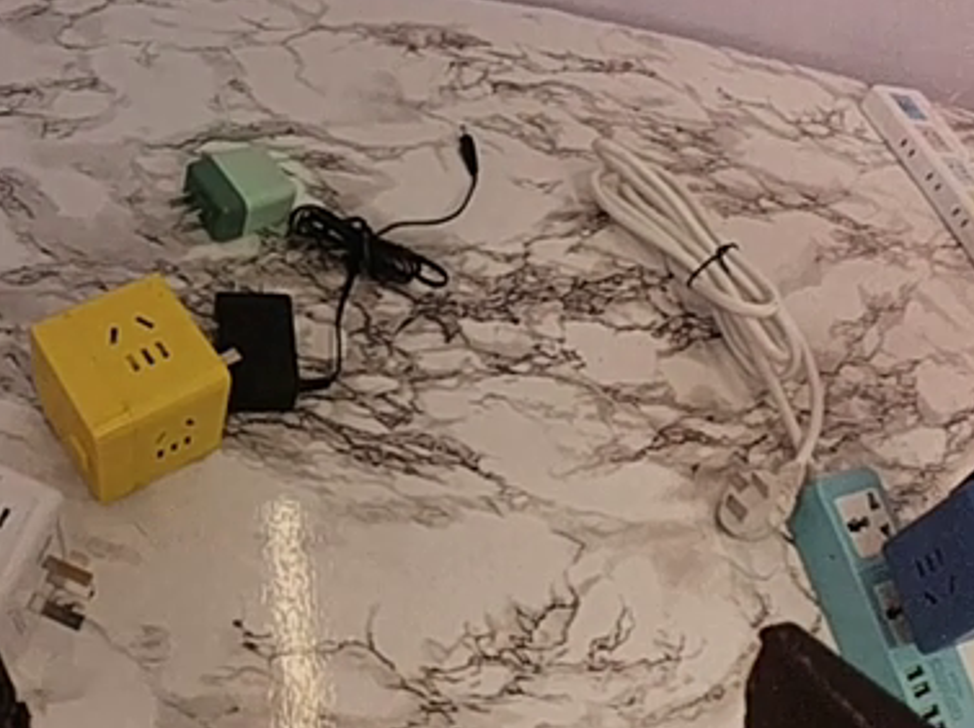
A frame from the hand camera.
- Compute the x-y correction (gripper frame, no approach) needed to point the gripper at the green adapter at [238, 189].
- 6.9cm to the left / 7.0cm down
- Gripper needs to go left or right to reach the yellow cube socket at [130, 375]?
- left
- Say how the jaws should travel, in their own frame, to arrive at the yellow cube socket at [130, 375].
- 9.1cm to the left / 8.9cm down / 20.0cm forward
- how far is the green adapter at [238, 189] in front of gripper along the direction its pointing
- around 34.0cm
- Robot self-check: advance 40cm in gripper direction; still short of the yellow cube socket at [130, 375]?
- no
